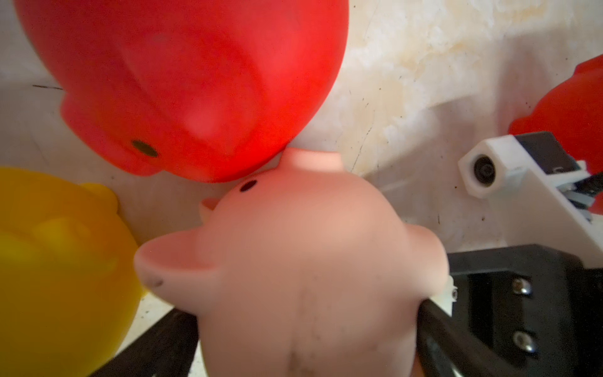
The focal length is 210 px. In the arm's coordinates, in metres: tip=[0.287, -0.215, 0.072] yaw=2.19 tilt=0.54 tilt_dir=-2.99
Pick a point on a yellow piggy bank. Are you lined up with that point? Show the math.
Yellow piggy bank: at (58, 260)
Spot straight below the gripper: (282, 259)
Gap right in the image ≈ -0.081 m
Gap up in the image ≈ 0.029 m
Image right, in the arm's axes = (cos(yaw), sin(yaw)) = (cos(2.19), sin(2.19)) = (-0.580, 0.814)
Image up, in the arm's axes = (-sin(yaw), cos(yaw)) = (-0.814, -0.580)
Move = gap right · image right + gap up · image up = -0.081 · (-0.580, 0.814) + 0.029 · (-0.814, -0.580) = (0.023, -0.083) m
Goal = tip + move = (0.287, -0.215) + (0.023, -0.083) = (0.310, -0.298) m
Length of the move = √(0.023² + (-0.083)²) = 0.086 m
Lined up (within 0.02 m)? 0.086 ≥ 0.02, so no
